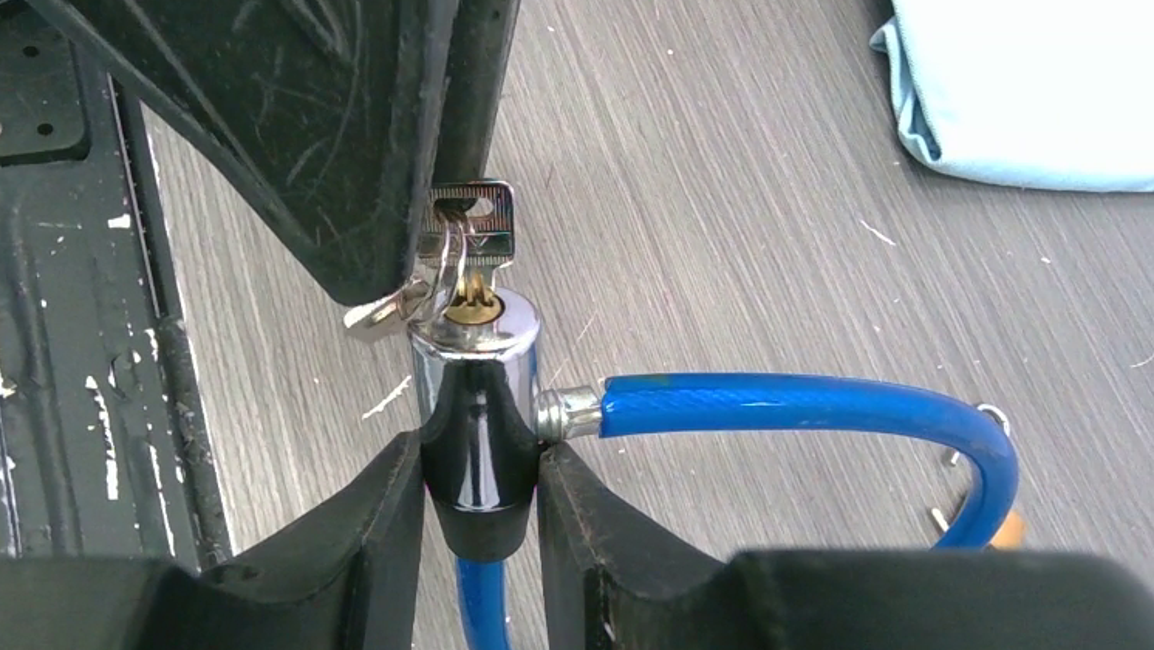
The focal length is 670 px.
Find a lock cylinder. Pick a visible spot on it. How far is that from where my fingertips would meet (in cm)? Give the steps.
Where the fingertips would meet: at (477, 450), depth: about 14.9 cm
Lock cylinder: at (474, 348), depth: about 11.4 cm
Forward = object depth - fingertip depth = 11.4 - 14.9 = -3.5 cm
Right of the fingertips: about 0.0 cm
Down from the fingertips: about -2.1 cm
Straight-line distance = sqrt(forward^2 + right^2 + down^2) = sqrt((-3.5)^2 + 0.0^2 + (-2.1)^2) = 4.1 cm
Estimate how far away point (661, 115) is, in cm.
37.2
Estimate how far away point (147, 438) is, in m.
0.26
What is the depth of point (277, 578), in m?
0.07
